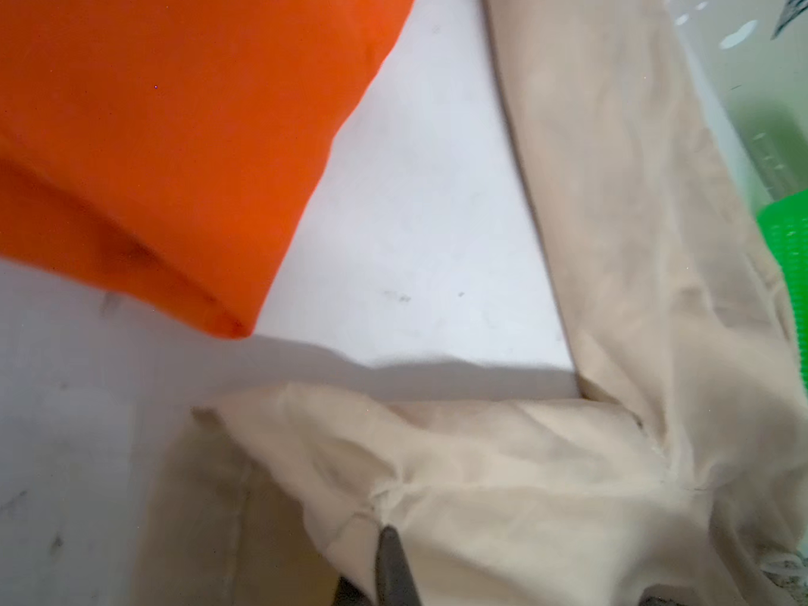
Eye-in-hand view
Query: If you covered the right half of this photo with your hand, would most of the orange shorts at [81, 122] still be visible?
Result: yes
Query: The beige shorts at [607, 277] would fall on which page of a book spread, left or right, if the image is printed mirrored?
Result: left
